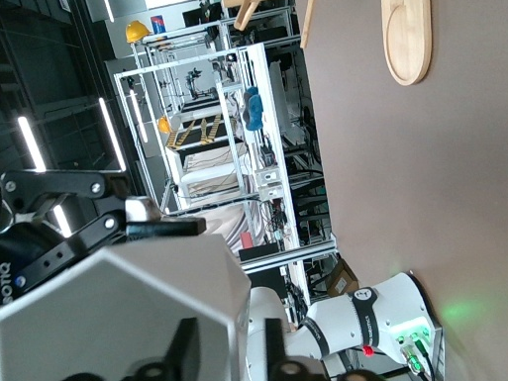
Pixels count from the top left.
| distance, fingertips to the cup near (115,328) | 50 millimeters |
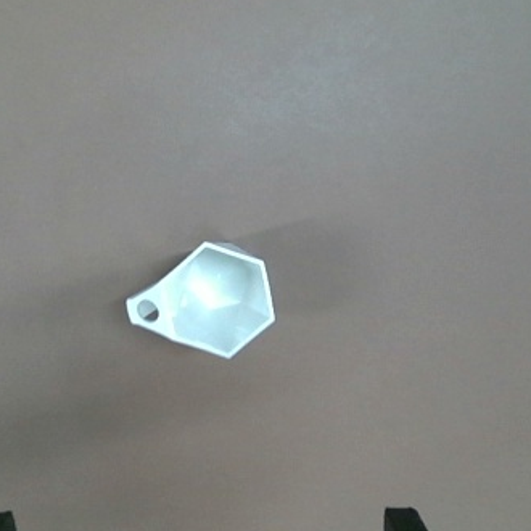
| distance, fingertips to the cup | 363 millimeters |
